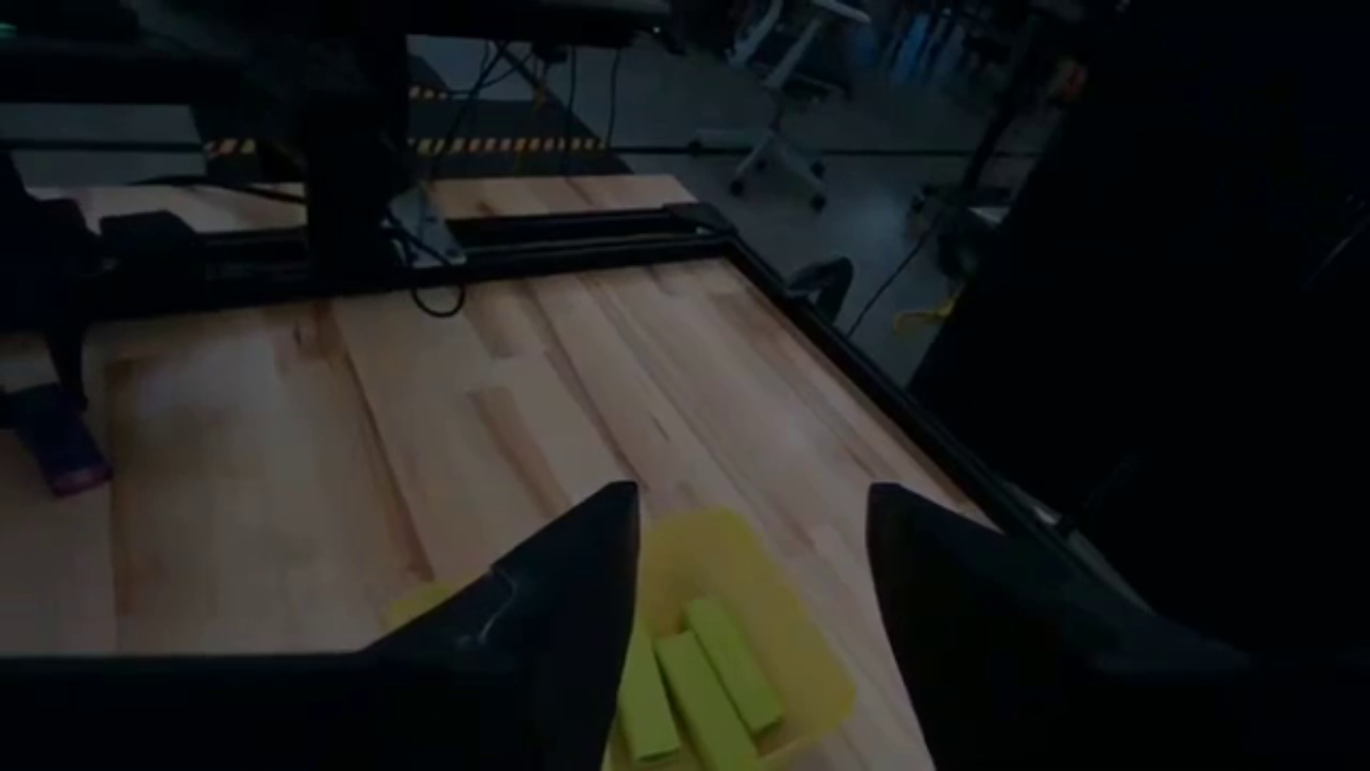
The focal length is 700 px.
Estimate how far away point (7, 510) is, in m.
0.348
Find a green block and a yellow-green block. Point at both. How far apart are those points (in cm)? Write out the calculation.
Green block: pixel (645, 707), depth ≈ 34.0 cm
Yellow-green block: pixel (743, 682), depth ≈ 36.1 cm
Offset across the image ≈ 5.0 cm
Depth offset = 36.1 − 34.0 = 2.1 cm
Distance = √(offset across the image² + depth offset²) = √(5.0² + 2.1²) = 5.4 cm
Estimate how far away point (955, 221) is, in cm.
305.2
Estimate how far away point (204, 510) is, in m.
0.375
